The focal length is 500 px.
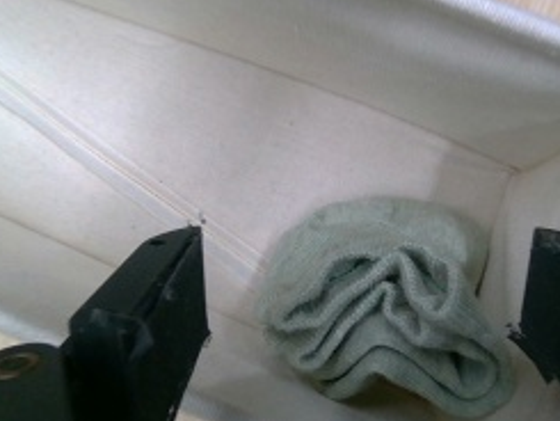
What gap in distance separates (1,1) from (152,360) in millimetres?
215

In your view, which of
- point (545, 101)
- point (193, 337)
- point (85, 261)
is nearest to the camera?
point (193, 337)

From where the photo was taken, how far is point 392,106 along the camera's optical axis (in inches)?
7.22

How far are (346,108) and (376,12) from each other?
0.079 m

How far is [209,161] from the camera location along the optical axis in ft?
0.679

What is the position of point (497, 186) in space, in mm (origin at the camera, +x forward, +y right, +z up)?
(187, 84, 9)

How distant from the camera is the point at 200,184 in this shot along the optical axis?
8.13 inches

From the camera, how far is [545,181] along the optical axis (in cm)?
15.3

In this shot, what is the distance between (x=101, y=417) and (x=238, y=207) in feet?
0.447

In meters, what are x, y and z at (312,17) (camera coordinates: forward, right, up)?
(0.140, 0.009, 0.053)

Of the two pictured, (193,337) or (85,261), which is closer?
(193,337)

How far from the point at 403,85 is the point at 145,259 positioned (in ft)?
0.345

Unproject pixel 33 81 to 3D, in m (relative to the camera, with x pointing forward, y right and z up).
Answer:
(0.221, -0.104, 0.054)

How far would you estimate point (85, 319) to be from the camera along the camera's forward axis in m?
0.069

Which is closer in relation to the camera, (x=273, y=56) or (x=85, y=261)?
(x=273, y=56)

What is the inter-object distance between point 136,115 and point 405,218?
11.8cm

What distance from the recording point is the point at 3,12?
0.746 ft

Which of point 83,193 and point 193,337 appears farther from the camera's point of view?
point 83,193

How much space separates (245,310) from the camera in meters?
0.198

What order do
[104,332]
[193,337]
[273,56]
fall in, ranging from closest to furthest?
[104,332], [193,337], [273,56]

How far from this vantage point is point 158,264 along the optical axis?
8.5cm

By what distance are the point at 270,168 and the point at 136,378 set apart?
140mm

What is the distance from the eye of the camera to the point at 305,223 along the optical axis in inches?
7.72
